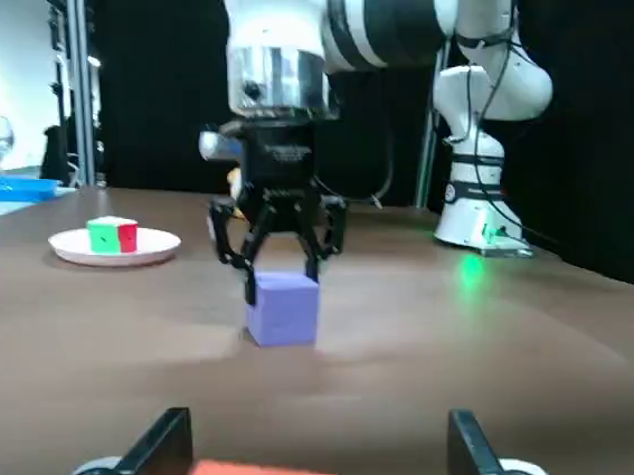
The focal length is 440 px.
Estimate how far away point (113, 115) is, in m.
1.36
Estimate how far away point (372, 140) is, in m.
1.58
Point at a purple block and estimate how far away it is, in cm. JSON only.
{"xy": [283, 309], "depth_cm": 41.6}
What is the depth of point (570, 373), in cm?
43.4
